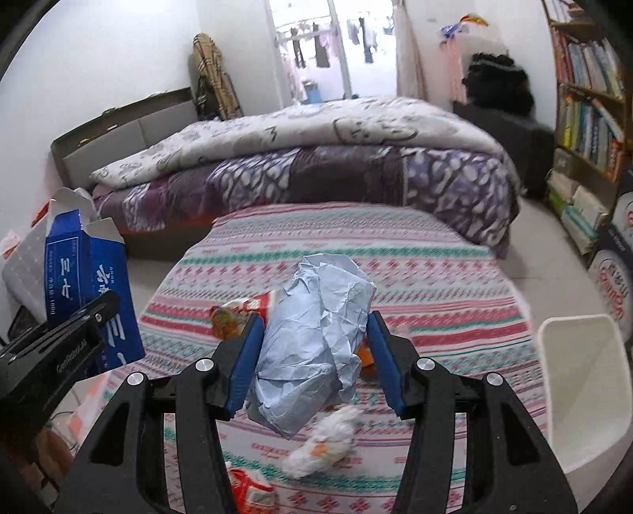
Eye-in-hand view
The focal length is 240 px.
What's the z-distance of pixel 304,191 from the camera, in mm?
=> about 554 mm
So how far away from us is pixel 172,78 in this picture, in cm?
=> about 154.6 cm
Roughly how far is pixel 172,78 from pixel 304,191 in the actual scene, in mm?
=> about 2294 mm
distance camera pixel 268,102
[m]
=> about 2.250 m
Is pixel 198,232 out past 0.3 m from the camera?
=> yes
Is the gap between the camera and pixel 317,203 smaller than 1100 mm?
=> yes
